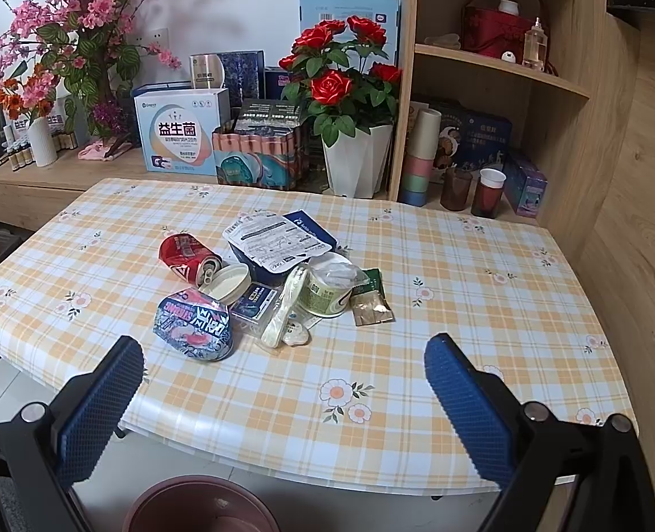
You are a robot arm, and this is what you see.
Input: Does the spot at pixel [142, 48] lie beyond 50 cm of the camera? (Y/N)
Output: Y
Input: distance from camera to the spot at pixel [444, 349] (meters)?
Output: 0.105
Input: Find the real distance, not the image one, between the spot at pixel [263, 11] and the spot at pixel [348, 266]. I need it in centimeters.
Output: 87.9
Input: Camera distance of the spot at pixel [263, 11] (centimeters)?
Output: 85.0
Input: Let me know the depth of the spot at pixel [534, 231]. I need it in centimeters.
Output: 73.9
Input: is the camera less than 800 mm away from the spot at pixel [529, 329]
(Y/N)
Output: Y
